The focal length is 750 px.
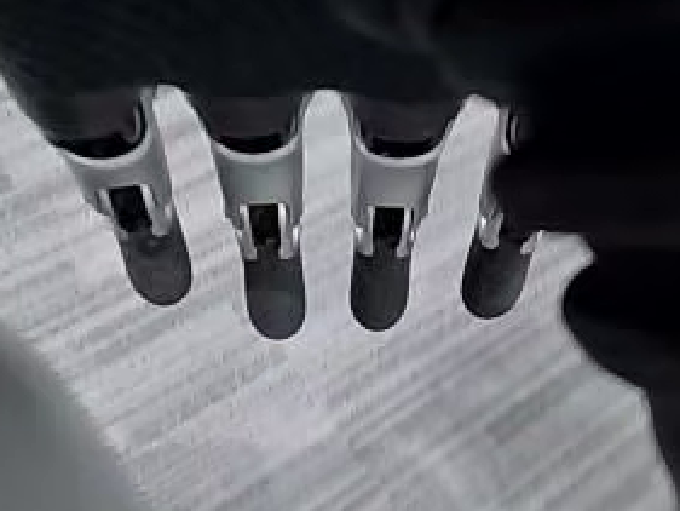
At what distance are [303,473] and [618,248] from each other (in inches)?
20.94

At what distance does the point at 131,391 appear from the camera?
1.857ft

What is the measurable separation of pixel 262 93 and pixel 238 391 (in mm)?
517

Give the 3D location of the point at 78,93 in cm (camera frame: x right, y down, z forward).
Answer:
(-3.1, -1.8, 9.4)

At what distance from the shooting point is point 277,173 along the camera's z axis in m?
0.147

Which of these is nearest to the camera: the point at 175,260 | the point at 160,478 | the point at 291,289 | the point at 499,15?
the point at 499,15

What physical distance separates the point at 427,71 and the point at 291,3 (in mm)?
19

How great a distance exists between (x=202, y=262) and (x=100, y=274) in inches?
3.17

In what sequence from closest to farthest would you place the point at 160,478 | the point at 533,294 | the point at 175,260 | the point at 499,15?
1. the point at 499,15
2. the point at 175,260
3. the point at 160,478
4. the point at 533,294

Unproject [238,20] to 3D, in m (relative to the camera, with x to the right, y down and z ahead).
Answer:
(-0.010, -0.022, 0.080)

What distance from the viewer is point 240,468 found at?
561 millimetres

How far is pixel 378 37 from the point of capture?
77 millimetres

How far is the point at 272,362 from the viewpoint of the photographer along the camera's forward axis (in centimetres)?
60.6

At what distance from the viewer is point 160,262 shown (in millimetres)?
166

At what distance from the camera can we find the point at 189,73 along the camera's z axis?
0.088 metres

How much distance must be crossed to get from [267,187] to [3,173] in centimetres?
52.4

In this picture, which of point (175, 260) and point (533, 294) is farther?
point (533, 294)

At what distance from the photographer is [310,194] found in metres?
0.680

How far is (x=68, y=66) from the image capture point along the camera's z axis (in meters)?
0.088

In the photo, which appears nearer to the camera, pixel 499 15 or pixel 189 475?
pixel 499 15

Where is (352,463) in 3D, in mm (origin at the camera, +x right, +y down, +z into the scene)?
(10, 165, 585)

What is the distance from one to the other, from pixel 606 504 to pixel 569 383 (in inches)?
4.30
